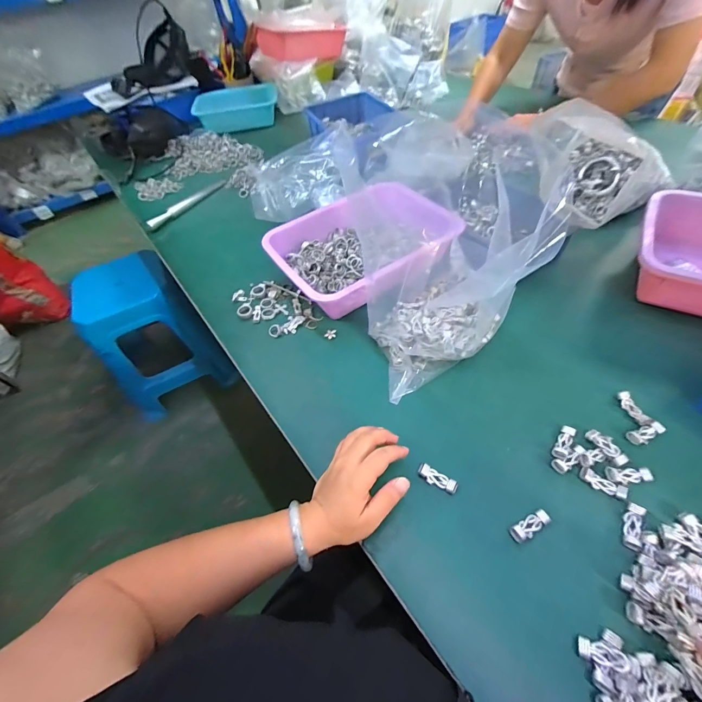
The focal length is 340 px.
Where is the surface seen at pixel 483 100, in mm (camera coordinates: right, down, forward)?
(362, -683, 917)

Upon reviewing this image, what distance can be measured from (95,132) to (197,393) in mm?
885

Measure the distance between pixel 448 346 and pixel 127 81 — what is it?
4.350ft

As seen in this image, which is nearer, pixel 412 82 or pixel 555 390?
pixel 555 390

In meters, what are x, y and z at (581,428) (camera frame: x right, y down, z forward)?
(0.281, 0.094, 0.410)

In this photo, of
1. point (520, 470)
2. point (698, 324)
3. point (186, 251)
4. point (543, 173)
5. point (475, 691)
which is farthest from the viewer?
point (186, 251)

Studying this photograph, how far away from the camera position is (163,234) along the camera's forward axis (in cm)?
77.0

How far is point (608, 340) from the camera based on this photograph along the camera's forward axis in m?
0.509

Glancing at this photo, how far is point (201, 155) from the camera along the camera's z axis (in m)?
0.941

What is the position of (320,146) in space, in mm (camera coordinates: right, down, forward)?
(-69, -468, 768)

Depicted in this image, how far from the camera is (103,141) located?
39.95 inches

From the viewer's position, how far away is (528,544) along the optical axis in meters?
0.346

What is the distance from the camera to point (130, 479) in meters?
1.194

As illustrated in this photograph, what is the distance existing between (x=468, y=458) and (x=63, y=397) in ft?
5.132

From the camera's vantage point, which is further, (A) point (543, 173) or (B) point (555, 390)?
(A) point (543, 173)

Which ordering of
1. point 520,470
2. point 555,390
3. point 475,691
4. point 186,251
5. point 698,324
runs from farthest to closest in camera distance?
point 186,251, point 698,324, point 555,390, point 520,470, point 475,691

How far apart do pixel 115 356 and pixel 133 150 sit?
613 mm

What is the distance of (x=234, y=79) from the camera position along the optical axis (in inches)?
44.65

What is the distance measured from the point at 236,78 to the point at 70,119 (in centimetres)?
154.3

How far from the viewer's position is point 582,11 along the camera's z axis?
29.45 inches

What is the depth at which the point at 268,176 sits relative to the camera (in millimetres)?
745

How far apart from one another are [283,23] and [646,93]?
98.7 centimetres
